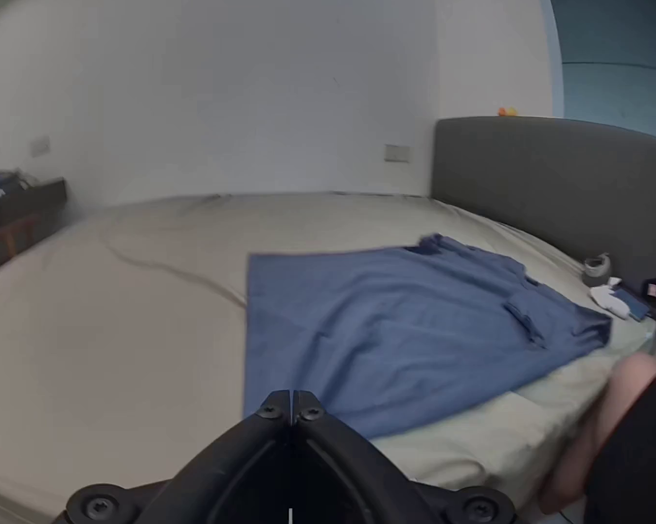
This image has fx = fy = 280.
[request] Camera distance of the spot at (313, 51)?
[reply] about 122.5 cm
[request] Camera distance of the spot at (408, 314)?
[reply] about 43.5 cm
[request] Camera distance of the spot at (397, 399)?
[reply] about 27.5 cm
